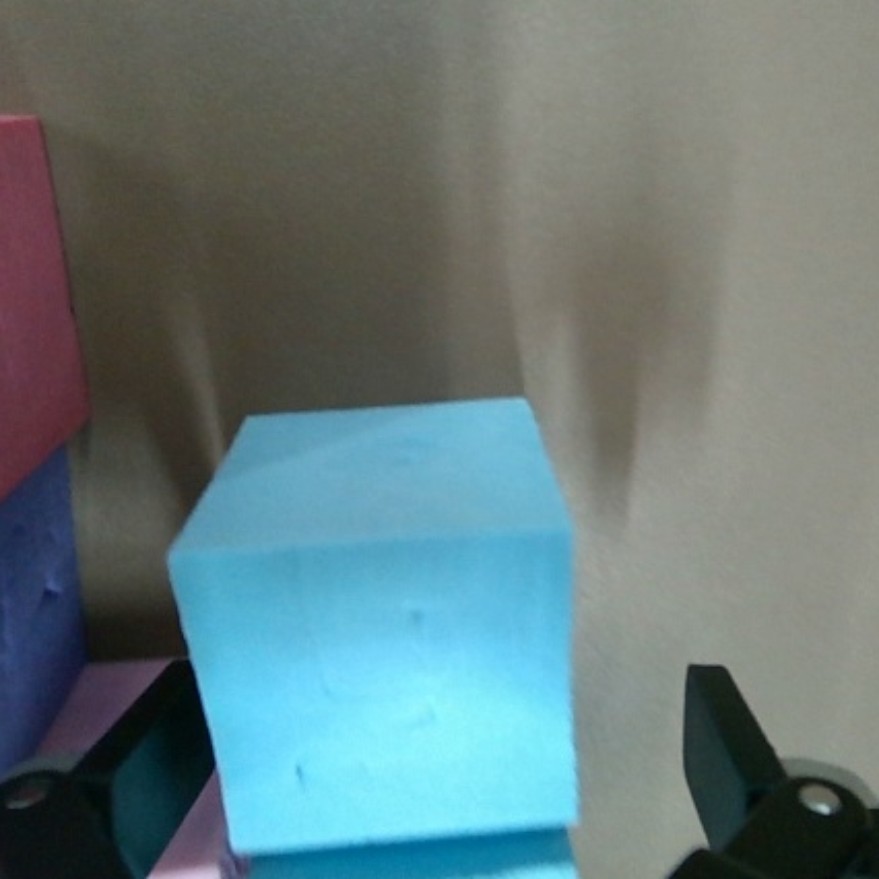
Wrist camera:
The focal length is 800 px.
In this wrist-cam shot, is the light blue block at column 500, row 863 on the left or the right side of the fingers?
right
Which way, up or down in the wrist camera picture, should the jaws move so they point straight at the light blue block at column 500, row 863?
down
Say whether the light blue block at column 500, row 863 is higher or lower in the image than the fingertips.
lower
